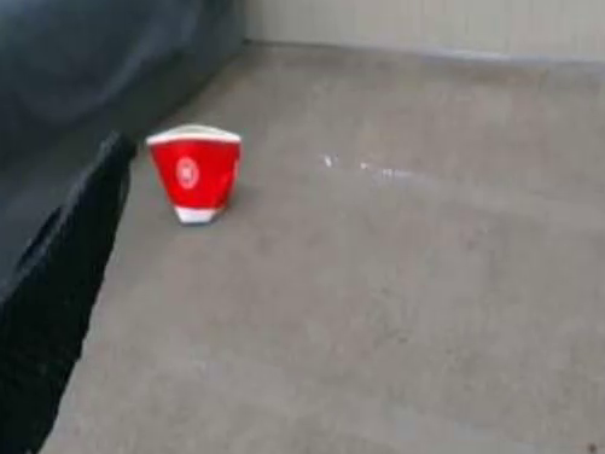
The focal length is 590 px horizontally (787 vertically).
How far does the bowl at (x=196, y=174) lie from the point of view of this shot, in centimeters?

93.4 centimeters

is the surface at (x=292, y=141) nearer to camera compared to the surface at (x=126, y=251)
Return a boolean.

false

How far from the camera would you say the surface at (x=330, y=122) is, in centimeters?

115.0 centimeters

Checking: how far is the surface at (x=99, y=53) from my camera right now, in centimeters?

101.5 centimeters

